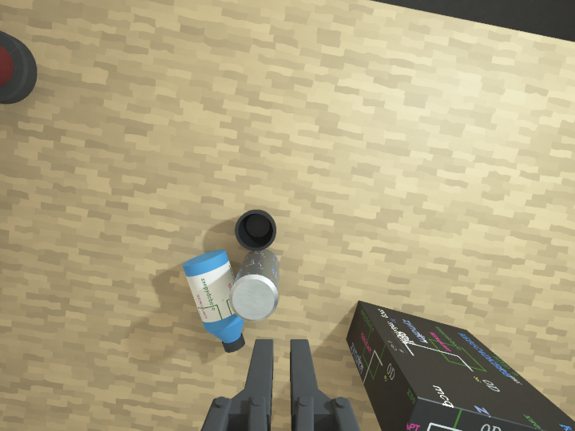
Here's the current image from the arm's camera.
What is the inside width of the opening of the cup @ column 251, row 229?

45 mm.

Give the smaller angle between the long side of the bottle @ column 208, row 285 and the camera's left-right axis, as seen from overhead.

73 deg.

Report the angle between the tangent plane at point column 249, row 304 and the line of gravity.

90 deg.

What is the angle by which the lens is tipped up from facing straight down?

7 deg.

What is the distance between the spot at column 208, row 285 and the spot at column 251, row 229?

98 mm.

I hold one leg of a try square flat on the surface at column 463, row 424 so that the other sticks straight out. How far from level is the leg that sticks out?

90 deg.

